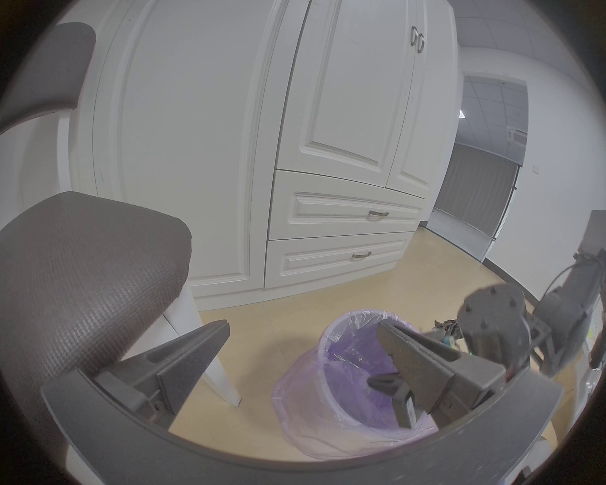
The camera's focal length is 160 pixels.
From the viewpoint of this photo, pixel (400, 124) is 41 centimeters away.
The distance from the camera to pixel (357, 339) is 31 centimeters.
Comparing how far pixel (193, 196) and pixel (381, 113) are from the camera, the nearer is pixel (193, 196).
